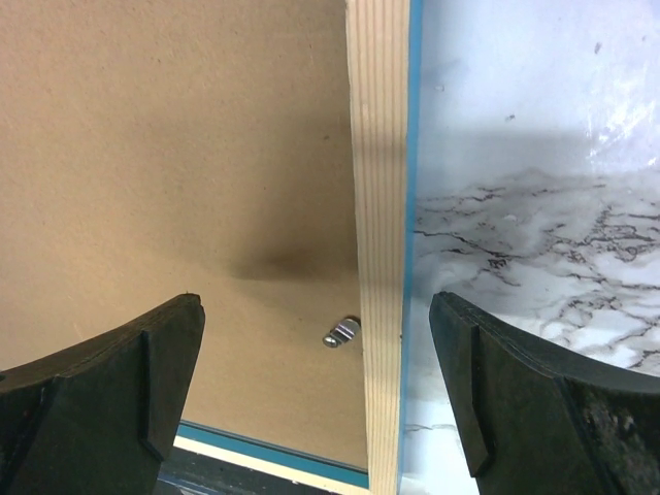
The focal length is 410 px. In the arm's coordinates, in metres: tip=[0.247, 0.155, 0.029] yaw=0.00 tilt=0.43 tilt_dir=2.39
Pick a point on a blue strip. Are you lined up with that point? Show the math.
Blue strip: at (269, 453)
Where the gripper would land: (325, 285)
Error right in the picture ≈ -0.041 m
Error up in the picture ≈ -0.144 m
Picture right, in the arm's axes = (cos(yaw), sin(yaw)) = (cos(0.00), sin(0.00)) = (1.000, 0.000)
Picture up, in the arm's axes = (-sin(yaw), cos(yaw)) = (0.000, 1.000)
Move = error right * picture right + error up * picture up = -0.041 * (1.000, 0.000) + (-0.144) * (0.000, 1.000) = (-0.041, -0.144) m
Goal = tip + move = (0.247, 0.155) + (-0.041, -0.144) = (0.206, 0.011) m
Distance to move = sqrt((-0.041)^2 + (-0.144)^2) = 0.150 m
Lined up (within 0.02 m)? 0.150 >= 0.02, so no
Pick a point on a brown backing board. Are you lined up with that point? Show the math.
Brown backing board: at (175, 131)
Where the gripper would land: (325, 285)
Error right in the picture ≈ -0.055 m
Error up in the picture ≈ 0.055 m
Picture right, in the arm's axes = (cos(yaw), sin(yaw)) = (cos(0.00), sin(0.00)) = (1.000, 0.000)
Picture up, in the arm's axes = (-sin(yaw), cos(yaw)) = (0.000, 1.000)
Move = error right * picture right + error up * picture up = -0.055 * (1.000, 0.000) + 0.055 * (0.000, 1.000) = (-0.055, 0.055) m
Goal = tip + move = (0.247, 0.155) + (-0.055, 0.055) = (0.192, 0.210) m
Distance to move = sqrt((-0.055)^2 + 0.055^2) = 0.078 m
Lined up (within 0.02 m)? 0.078 >= 0.02, so no
